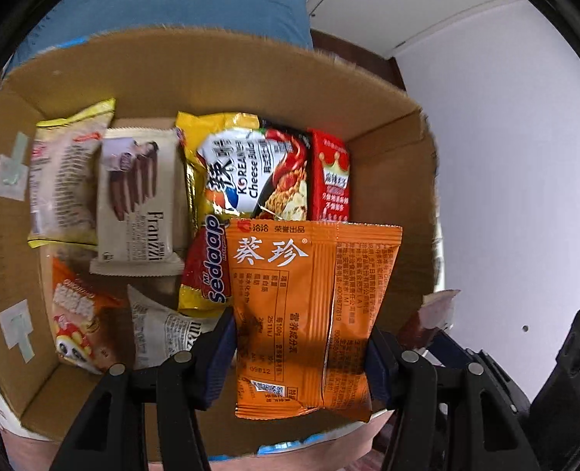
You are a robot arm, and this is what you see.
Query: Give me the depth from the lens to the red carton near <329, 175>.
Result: 20.1 centimetres
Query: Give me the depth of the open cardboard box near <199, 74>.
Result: 11.7 centimetres
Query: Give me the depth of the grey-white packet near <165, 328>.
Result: 13.8 centimetres
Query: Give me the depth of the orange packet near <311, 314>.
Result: 9.2 centimetres
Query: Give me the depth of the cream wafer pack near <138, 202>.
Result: 14.0 centimetres
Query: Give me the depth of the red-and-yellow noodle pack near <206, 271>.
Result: 15.3 centimetres
